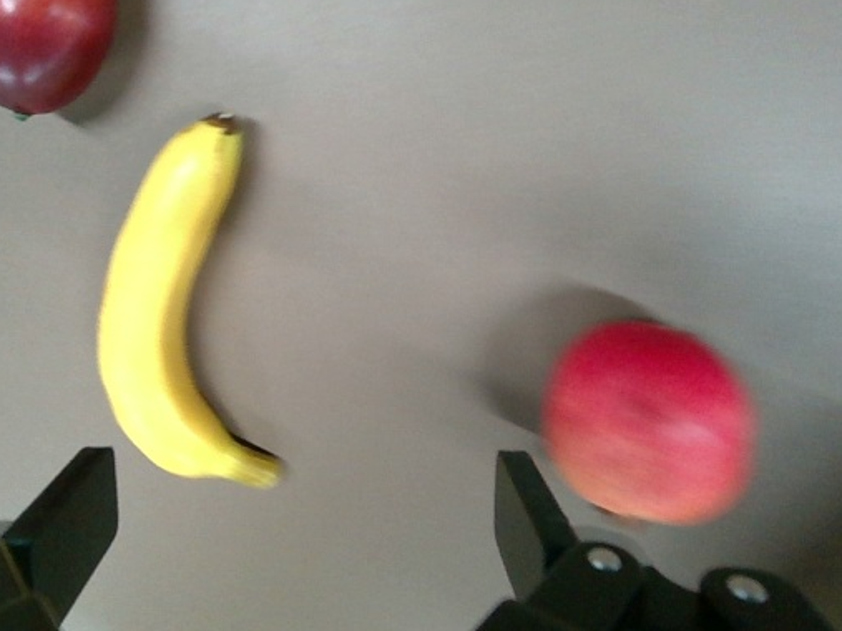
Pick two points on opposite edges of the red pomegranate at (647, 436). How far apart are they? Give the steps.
Real size ≈ 7.6 cm
Opposite edges: (639, 519), (659, 324)
Size in the image = √((659 − 639)² + (519 − 324)²) = 196 px
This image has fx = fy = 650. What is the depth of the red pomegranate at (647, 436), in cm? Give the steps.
Distance from the camera = focal length × real size ÷ size in the image = 650 × 7.6 ÷ 196 = 25.2 cm
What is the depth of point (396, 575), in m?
0.348
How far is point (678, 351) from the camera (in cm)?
24.3
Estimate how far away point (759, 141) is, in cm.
26.7
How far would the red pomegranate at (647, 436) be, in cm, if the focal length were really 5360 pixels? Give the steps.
Distance from the camera = focal length × real size ÷ size in the image = 5360 × 7.6 ÷ 196 = 207.8 cm
